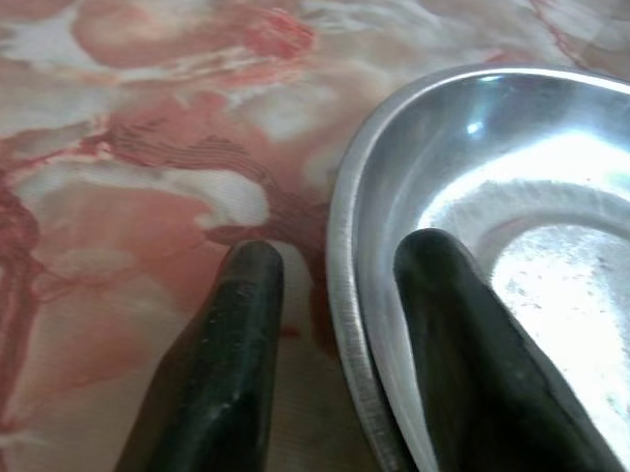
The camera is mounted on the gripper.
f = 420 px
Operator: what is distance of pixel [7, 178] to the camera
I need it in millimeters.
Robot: Estimated at 125 mm.
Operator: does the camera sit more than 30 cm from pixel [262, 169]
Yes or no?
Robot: No.
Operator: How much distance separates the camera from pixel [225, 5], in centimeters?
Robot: That's 20.3 cm.
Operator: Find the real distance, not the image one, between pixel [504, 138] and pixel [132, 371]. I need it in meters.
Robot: About 0.143 m, straight-line.
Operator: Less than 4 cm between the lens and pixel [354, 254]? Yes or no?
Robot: No.
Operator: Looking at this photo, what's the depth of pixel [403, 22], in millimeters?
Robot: It's roughly 223 mm from the lens.
